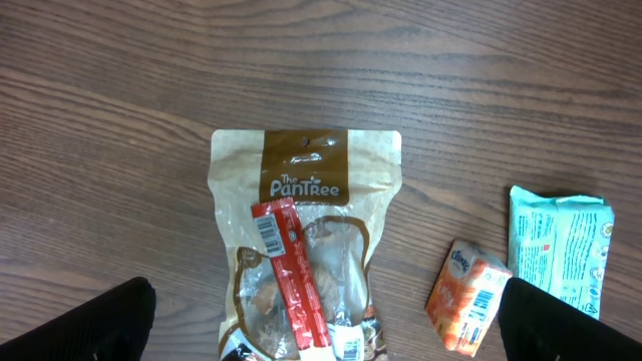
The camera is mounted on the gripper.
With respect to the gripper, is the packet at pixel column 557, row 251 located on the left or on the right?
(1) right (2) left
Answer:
1
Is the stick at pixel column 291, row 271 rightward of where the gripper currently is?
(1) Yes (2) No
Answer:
2
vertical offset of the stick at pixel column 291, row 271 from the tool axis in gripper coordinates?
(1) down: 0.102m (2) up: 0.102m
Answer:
1
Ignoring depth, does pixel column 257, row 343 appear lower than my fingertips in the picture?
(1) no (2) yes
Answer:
2
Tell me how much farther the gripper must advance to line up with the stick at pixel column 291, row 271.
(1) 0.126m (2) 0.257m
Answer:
1
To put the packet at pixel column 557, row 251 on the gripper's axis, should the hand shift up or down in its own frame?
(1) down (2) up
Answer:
1
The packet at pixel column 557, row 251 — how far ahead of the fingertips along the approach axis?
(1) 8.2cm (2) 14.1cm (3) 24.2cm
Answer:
2
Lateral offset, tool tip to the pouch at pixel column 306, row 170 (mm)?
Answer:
left: 12mm
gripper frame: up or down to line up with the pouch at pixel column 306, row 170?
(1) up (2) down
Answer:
2
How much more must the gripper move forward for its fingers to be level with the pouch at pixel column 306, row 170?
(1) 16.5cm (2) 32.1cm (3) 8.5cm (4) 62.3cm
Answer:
1
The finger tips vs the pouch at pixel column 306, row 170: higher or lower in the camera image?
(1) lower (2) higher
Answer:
1
